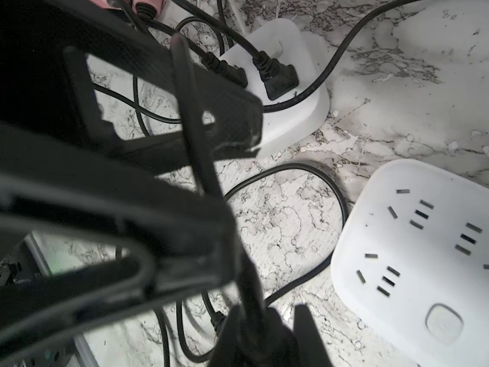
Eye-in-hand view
Q1. Exercise: find the lateral displacement from the fingertips to the empty socket block at [439, 267].
[a] left 0.09 meters
[b] right 0.09 meters
A1. b

